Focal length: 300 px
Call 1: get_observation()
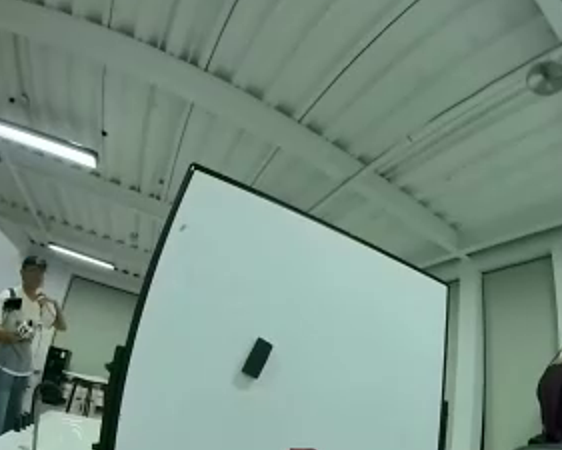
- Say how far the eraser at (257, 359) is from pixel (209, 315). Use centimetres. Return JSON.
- {"estimate_cm": 17}
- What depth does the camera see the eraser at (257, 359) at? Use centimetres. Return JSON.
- {"estimate_cm": 75}
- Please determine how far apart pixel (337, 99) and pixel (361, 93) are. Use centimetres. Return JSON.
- {"estimate_cm": 16}
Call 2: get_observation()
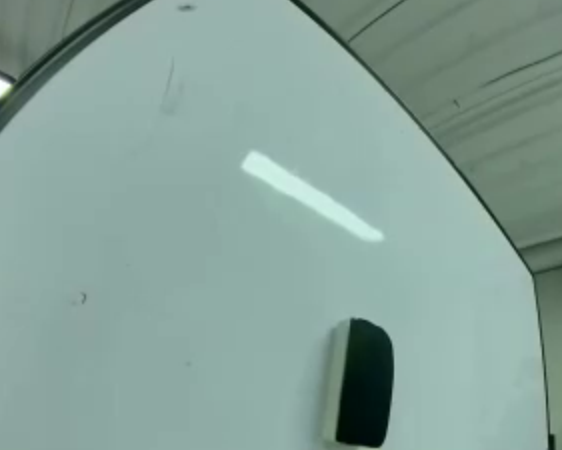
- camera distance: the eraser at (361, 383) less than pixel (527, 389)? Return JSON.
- {"estimate": true}
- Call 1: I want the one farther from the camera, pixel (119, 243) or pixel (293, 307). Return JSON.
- {"estimate": "pixel (119, 243)"}
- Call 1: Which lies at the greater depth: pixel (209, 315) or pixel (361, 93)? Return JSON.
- {"estimate": "pixel (361, 93)"}
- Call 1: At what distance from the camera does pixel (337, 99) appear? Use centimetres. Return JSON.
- {"estimate_cm": 190}
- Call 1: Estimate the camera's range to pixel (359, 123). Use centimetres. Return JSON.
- {"estimate_cm": 198}
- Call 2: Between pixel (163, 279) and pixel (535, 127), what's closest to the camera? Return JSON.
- {"estimate": "pixel (163, 279)"}
